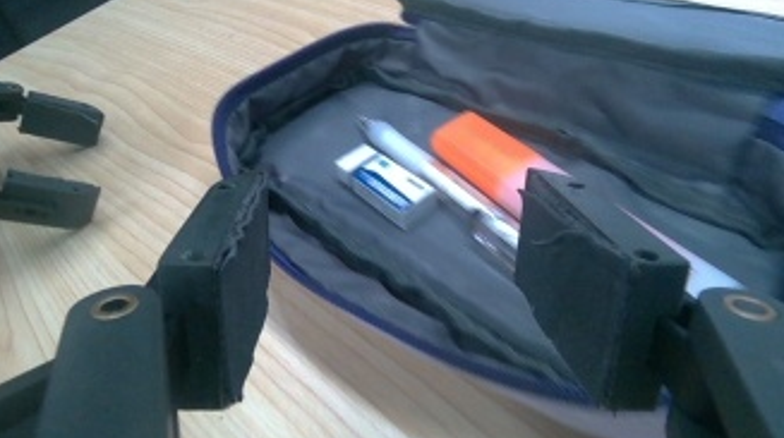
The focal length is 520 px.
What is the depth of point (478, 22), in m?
0.244
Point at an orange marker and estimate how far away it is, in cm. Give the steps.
Location: (478, 149)
Endpoints: (473, 185), (510, 135)
Span in the image = sqrt((510 - 473)**2 + (185 - 135)**2) = 62 px
Real span ~ 2.5 cm
Depth = focal length * real span / span in the image = 520 * 2.5 / 62 = 21.0 cm
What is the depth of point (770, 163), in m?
0.171
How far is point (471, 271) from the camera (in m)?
0.182
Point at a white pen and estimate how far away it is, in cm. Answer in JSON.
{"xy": [382, 135], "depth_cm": 23.4}
